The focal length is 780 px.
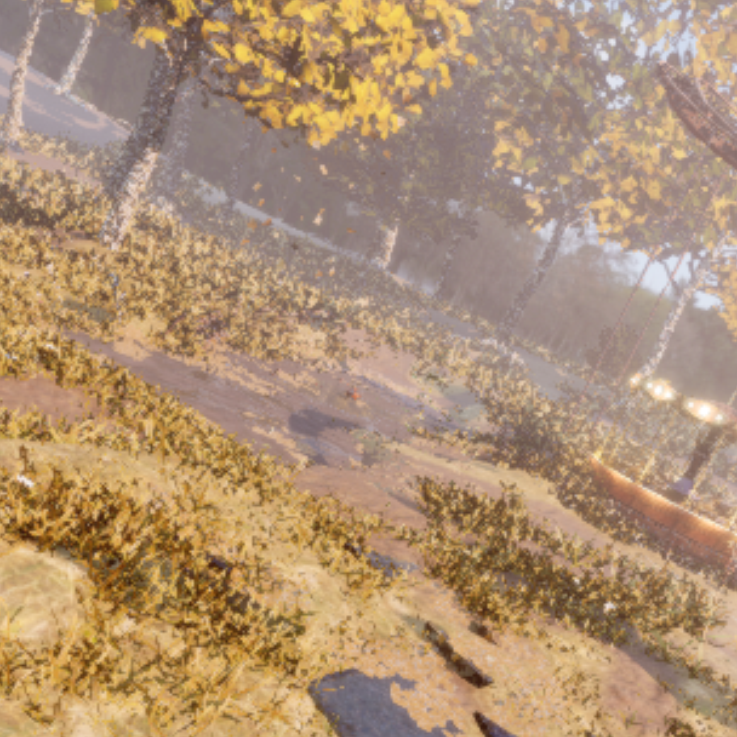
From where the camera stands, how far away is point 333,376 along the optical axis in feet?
112

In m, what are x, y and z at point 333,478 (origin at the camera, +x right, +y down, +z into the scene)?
(-0.64, 2.25, 15.39)

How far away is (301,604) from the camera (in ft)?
29.7

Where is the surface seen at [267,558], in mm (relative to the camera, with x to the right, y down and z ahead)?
(-1249, 2461, 9831)

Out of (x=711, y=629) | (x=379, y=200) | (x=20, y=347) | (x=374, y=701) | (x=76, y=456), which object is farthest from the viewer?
(x=379, y=200)

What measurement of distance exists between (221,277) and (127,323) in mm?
14974

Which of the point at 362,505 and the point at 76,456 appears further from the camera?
the point at 362,505

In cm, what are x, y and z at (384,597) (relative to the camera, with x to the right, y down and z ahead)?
(22, 310, 1010)

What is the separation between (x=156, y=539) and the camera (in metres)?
8.49

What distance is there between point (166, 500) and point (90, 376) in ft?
16.7

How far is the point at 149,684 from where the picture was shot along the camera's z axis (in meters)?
6.70

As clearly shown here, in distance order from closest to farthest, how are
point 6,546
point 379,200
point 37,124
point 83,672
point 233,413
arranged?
1. point 83,672
2. point 6,546
3. point 233,413
4. point 379,200
5. point 37,124

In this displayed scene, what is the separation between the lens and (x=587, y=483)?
27.5 meters

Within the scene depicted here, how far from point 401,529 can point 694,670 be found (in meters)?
5.57

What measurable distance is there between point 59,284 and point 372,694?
18006mm

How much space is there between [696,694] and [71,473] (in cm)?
974

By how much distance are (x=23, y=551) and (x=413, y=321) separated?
195ft

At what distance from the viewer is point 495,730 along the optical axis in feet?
26.1

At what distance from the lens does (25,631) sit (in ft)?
21.8

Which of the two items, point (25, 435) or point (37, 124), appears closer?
point (25, 435)

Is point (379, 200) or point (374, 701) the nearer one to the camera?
point (374, 701)

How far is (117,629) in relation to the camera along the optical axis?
23.8ft

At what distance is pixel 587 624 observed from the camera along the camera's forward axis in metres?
12.2
